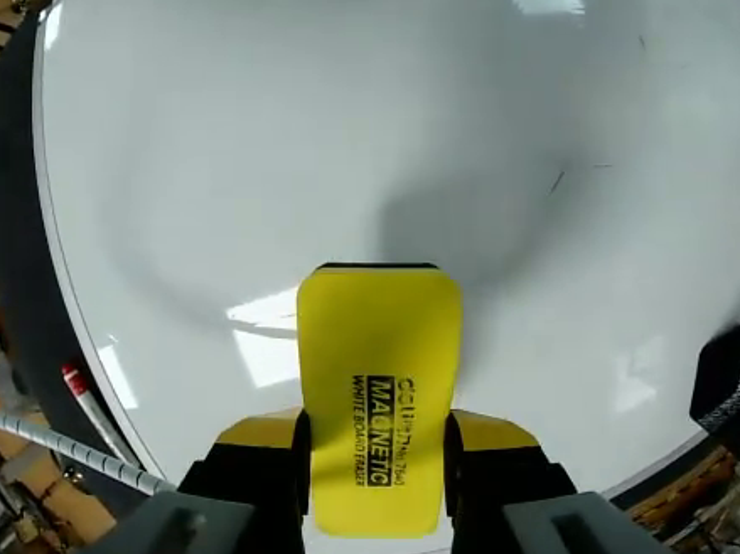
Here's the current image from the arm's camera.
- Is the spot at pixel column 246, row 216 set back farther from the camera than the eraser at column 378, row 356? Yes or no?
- Yes.
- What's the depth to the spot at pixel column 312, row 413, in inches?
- 3.8 in.
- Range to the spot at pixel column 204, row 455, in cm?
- 21.7 cm.
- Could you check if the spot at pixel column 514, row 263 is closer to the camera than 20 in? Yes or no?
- Yes.
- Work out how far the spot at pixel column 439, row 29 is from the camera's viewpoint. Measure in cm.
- 15.6 cm.
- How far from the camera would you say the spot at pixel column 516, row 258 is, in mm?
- 178 mm.
